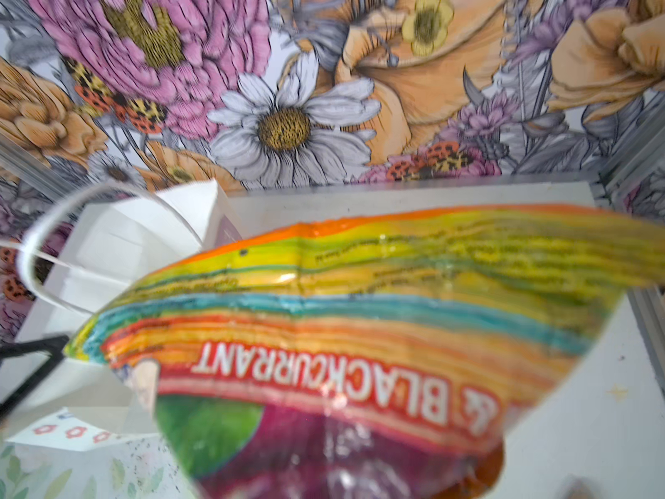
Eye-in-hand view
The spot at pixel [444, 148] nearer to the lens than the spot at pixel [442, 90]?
no

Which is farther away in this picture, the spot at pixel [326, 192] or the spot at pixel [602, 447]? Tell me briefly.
Farther: the spot at pixel [326, 192]

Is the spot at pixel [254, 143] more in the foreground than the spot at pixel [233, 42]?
no

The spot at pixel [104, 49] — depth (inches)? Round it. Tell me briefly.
Around 16 inches.

